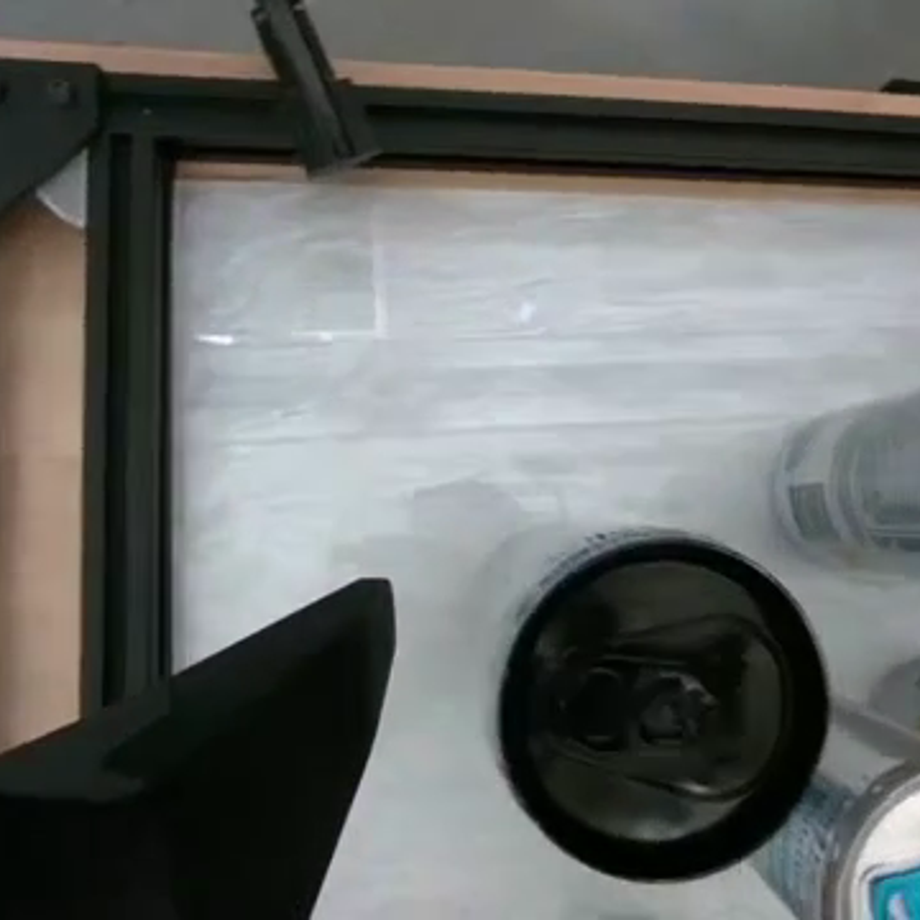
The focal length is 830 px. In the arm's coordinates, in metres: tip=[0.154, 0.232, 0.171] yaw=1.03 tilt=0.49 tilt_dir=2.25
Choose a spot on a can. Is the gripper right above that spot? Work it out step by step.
Can: at (660, 675)
Going straight down, the gripper lands at: (623, 603)
Gap right in the image ≈ 0.006 m
Gap up in the image ≈ -0.012 m
Image right, in the arm's axes = (cos(yaw), sin(yaw)) = (cos(1.03), sin(1.03)) = (0.515, 0.857)
Image up, in the arm's axes = (-sin(yaw), cos(yaw)) = (-0.857, 0.515)
Move = gap right * image right + gap up * image up = 0.006 * (0.515, 0.857) + (-0.012) * (-0.857, 0.515) = (0.013, -0.001) m
Goal = tip + move = (0.154, 0.232) + (0.013, -0.001) = (0.167, 0.231) m
Length of the move = sqrt(0.013^2 + (-0.001)^2) = 0.013 m
Lined up (within 0.02 m)? 0.013 < 0.02, so yes
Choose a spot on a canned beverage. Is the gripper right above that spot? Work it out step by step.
Canned beverage: at (893, 847)
Going straight down, the gripper lands at: (623, 603)
Gap right in the image ≈ 0.057 m
Gap up in the image ≈ -0.049 m
Image right, in the arm's axes = (cos(yaw), sin(yaw)) = (cos(1.03), sin(1.03)) = (0.515, 0.857)
Image up, in the arm's axes = (-sin(yaw), cos(yaw)) = (-0.857, 0.515)
Move = gap right * image right + gap up * image up = 0.057 * (0.515, 0.857) + (-0.049) * (-0.857, 0.515) = (0.071, 0.024) m
Goal = tip + move = (0.154, 0.232) + (0.071, 0.024) = (0.225, 0.256) m
Length of the move = sqrt(0.071^2 + 0.024^2) = 0.075 m
Lined up (within 0.02 m)? 0.075 >= 0.02, so no
